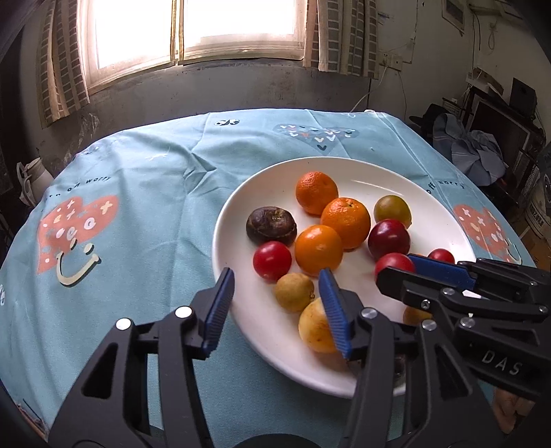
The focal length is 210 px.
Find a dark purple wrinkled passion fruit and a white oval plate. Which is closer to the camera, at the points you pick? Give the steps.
Dark purple wrinkled passion fruit: at (267, 223), depth ~ 17.3 cm
White oval plate: at (270, 328), depth ~ 12.1 cm
Comparison: 12.1 < 17.3
Closer: white oval plate
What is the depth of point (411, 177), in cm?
27.2
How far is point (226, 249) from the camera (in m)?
0.16
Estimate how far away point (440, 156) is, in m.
0.35
